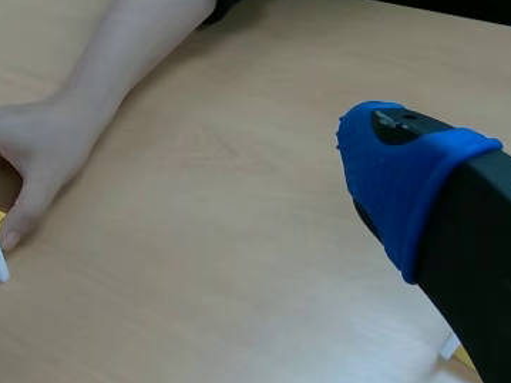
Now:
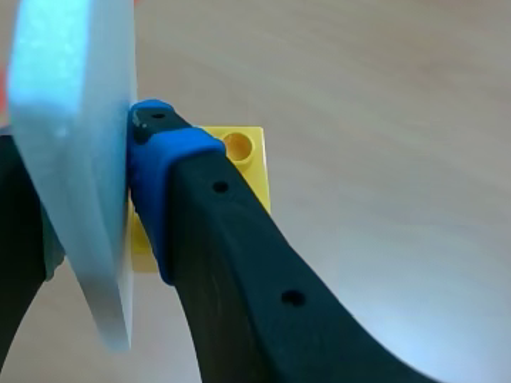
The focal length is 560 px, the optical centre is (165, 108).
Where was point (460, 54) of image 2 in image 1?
[405, 100]
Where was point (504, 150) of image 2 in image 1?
hidden
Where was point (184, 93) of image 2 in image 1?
[195, 145]
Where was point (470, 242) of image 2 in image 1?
hidden
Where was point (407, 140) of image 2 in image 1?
hidden
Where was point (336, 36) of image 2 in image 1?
[309, 94]
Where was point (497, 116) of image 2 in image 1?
hidden
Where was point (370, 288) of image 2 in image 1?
[323, 266]
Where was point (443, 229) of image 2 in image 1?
hidden
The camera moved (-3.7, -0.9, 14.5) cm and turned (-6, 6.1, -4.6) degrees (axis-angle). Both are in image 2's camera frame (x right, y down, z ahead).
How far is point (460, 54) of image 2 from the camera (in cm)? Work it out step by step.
Same point in image 1: (405, 100)
Lens distortion: small
Without the rotation = (405, 100) rotated by (6, -6.1, 4.6) degrees = (340, 59)
Parallax in x = 340 − 460 = -120 px
Pixels from centre = 340 − 165 = 175 px
Depth = (focal length × move right − pixels from centre × move ahead) ÷ parallax = (560 × (-3.7) − 175 × 14.5) ÷ (-120) = (-2072 − 2537.5) ÷ (-120) = -4609.5 ÷ (-120) = 38.4 cm
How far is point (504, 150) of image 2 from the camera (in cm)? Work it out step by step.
Same point in image 1: hidden, so can't triangulate
Depth by eye ≈ 32.9 cm
